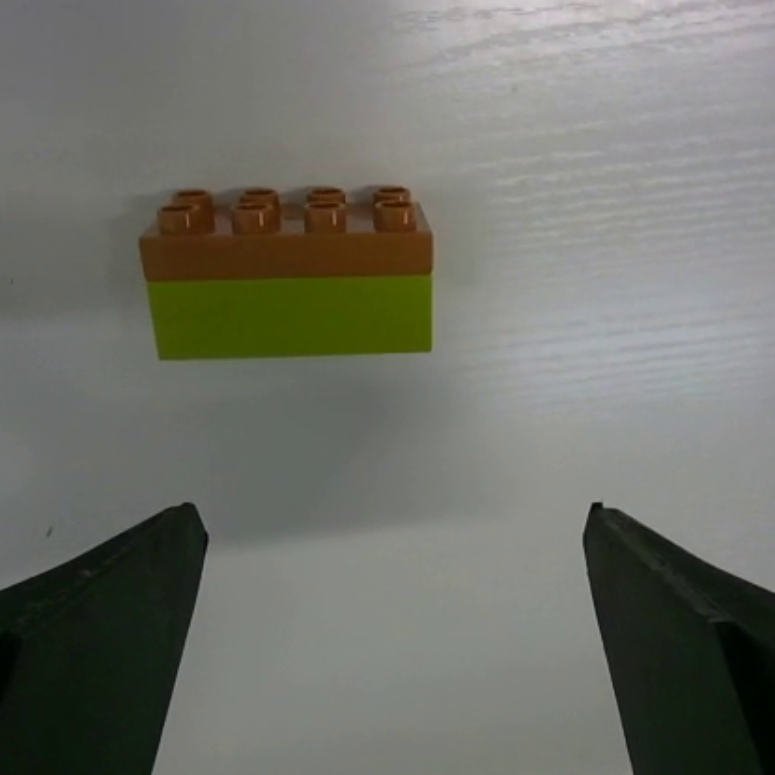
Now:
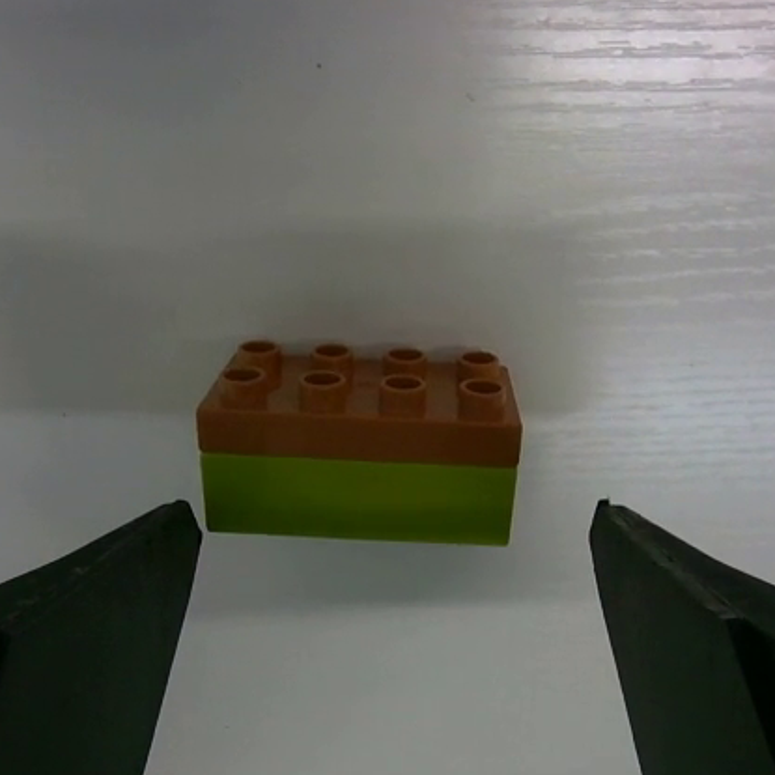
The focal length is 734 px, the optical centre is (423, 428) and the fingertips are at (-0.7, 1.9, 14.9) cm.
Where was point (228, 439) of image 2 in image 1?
[172, 266]
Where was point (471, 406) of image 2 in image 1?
[387, 219]
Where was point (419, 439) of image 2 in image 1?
[343, 252]
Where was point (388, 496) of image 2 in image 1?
[321, 310]
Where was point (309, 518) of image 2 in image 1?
[251, 338]
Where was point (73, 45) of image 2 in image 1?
out of view
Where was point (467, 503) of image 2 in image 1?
[389, 312]
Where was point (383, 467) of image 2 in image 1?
[314, 282]
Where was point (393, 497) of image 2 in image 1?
[325, 311]
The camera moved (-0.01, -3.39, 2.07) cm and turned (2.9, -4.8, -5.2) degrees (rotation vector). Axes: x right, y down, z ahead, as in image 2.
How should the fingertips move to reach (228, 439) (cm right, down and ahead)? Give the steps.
Same point in image 1: (172, 266)
Lens distortion: small
Corrected for the turn = (172, 266) rotated by (-2.9, 4.8, 5.2) degrees = (254, 289)
Shift in y = 289 − 439 = -150 px
Pixels from centre = 289 − 428 = -139 px
Depth = (focal length × move down − pixels from centre × move ahead) / shift = (734 × (-3.39) − (-139) × 2.07) / (-150) = (-2488.26 − (-287.73)) / (-150) = -2200.53 / (-150) = 14.7 cm
Right of the camera = (x − centre x) × depth / focal length = (228 − 423) × 14.7 / 734 = -3.9 cm
Down from the camera = (y − centre y) × depth / focal length = (439 − 428) × 14.7 / 734 = 0.2 cm
From the fingertips = (right, down, depth) − fingertips = (-3.9, 0.2, 14.7) − (-0.7, 1.9, 14.9) = (-3.2, -1.7, -0.2) cm
Would closing now pinch that exact spot? maybe
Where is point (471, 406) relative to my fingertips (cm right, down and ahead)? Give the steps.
Same point in image 1: (387, 219)
Lens distortion: small
Corrected for the turn = (387, 219) rotated by (-2.9, 4.8, 5.2) degrees = (466, 259)
Shift in y = 259 − 406 = -147 px
Pixels from centre = 259 − 428 = -169 px
Depth = (focal length × move down − pixels from centre × move ahead) / shift = (734 × (-3.39) − (-169) × 2.07) / (-147) = (-2488.26 − (-349.83)) / (-147) = -2138.43 / (-147) = 14.5 cm
Right of the camera = (x − centre x) × depth / focal length = (471 − 423) × 14.5 / 734 = 0.9 cm
Down from the camera = (y − centre y) × depth / focal length = (406 − 428) × 14.5 / 734 = -0.4 cm
From the fingertips = (right, down, depth) − fingertips = (0.9, -0.4, 14.5) − (-0.7, 1.9, 14.9) = (1.6, -2.3, -0.4) cm
Would closing now pinch that exact spot? no
